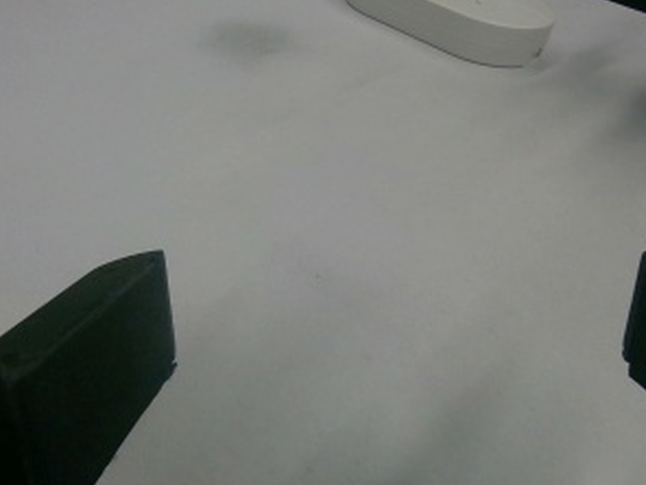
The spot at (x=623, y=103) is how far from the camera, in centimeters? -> about 31.7 centimeters
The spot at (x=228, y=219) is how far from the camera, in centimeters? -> about 20.5 centimeters
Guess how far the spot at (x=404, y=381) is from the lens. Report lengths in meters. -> about 0.161 meters
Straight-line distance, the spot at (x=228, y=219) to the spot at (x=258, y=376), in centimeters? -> about 7.5 centimeters
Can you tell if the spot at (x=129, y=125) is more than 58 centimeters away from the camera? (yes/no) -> no
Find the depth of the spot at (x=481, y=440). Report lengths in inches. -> about 5.9 inches
